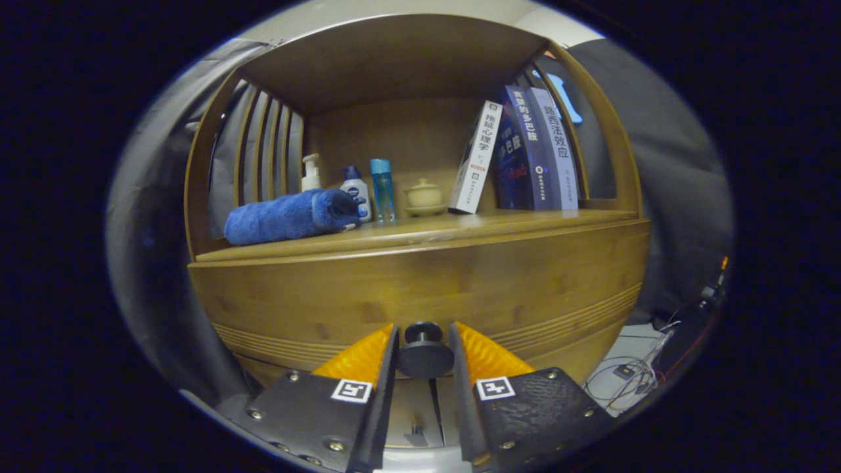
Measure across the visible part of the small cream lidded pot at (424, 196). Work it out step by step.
True span: about 6.9 cm
Opposite edges: (406, 199), (443, 195)
Span in pixels = sqrt((443 - 406)^2 + (199 - 195)^2) = 37 px
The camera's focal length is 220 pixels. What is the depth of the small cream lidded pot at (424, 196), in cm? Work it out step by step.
Depth = focal length * true span / span in pixels = 220 * 6.9 / 37 = 41.0 cm
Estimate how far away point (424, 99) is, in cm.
44.4
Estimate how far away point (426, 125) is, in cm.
46.0
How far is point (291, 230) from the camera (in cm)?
20.3
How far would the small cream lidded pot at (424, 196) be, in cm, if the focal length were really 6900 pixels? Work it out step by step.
Depth = focal length * true span / span in pixels = 6900 * 6.9 / 37 = 1286.8 cm
